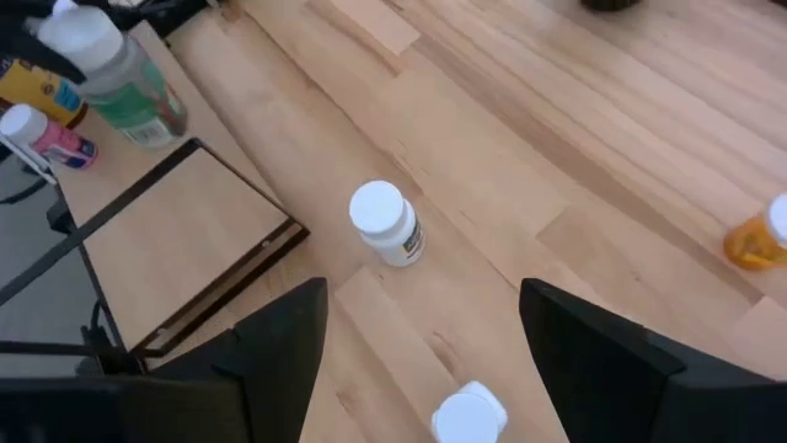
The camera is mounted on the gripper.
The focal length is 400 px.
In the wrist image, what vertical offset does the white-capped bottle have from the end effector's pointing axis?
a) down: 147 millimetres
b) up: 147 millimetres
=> a) down: 147 millimetres
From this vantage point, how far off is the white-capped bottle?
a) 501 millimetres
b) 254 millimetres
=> b) 254 millimetres
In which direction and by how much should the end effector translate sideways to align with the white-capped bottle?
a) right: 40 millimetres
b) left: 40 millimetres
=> a) right: 40 millimetres
